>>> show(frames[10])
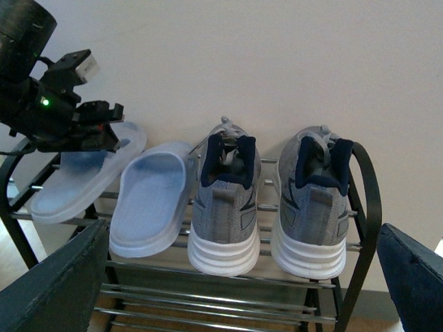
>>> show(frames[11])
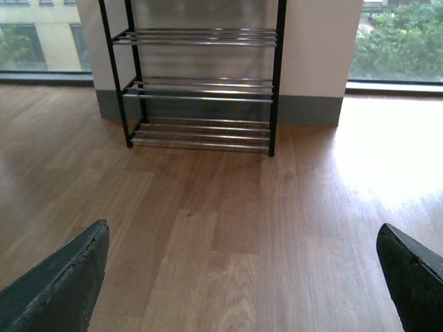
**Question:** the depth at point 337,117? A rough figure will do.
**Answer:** 120 centimetres

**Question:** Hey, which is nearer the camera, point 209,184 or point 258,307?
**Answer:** Point 258,307

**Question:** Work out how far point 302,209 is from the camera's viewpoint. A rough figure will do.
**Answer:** 87 centimetres

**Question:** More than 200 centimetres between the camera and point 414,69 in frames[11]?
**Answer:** No

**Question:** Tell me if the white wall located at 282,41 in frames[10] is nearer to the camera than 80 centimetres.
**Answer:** Yes

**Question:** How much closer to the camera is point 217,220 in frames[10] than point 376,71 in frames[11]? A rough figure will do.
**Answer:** 98 centimetres

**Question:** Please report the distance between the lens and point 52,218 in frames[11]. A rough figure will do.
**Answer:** 85 centimetres

